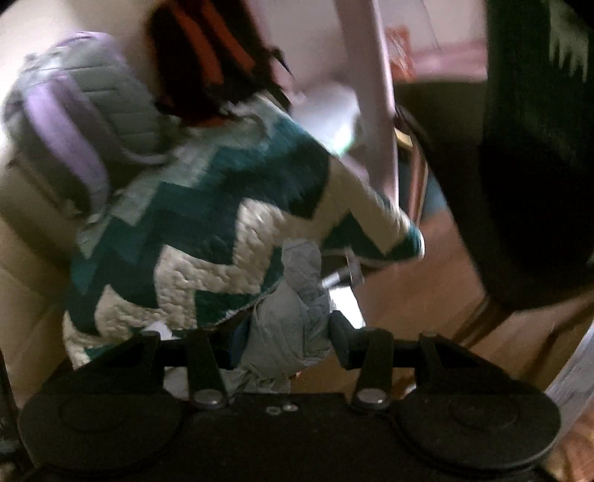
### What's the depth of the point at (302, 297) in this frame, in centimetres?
13.1 centimetres.

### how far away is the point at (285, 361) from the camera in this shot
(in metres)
0.122 metres.

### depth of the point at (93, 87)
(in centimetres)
36.2 centimetres.

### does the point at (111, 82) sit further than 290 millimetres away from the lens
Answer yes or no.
Yes.

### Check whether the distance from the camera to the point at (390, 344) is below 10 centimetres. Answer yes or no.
Yes.

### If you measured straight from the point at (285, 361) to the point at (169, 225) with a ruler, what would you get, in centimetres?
38.4 centimetres.

